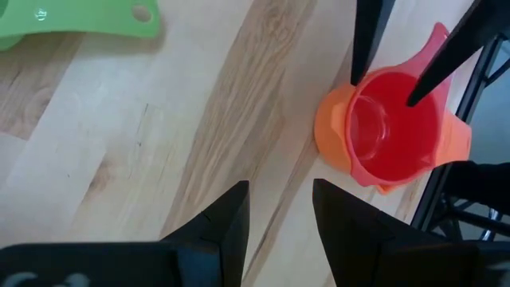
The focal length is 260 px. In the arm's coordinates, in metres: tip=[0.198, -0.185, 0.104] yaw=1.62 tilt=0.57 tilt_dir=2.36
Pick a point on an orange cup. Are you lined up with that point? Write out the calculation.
Orange cup: at (331, 131)
Going straight down, the gripper lands at: (217, 174)
Gap right in the image ≈ 0.071 m
Gap up in the image ≈ 0.032 m
Image right, in the arm's axes = (cos(yaw), sin(yaw)) = (cos(1.62), sin(1.62)) = (-0.049, 0.999)
Image up, in the arm's axes = (-sin(yaw), cos(yaw)) = (-0.999, -0.049)
Move = gap right × image right + gap up × image up = 0.071 × (-0.049, 0.999) + 0.032 × (-0.999, -0.049) = (-0.035, 0.069) m
Target = tip + move = (0.198, -0.185) + (-0.035, 0.069) = (0.163, -0.116) m
Length of the move = √((-0.035)² + 0.069²) = 0.077 m
Lined up (within 0.02 m)? 0.077 ≥ 0.02, so no
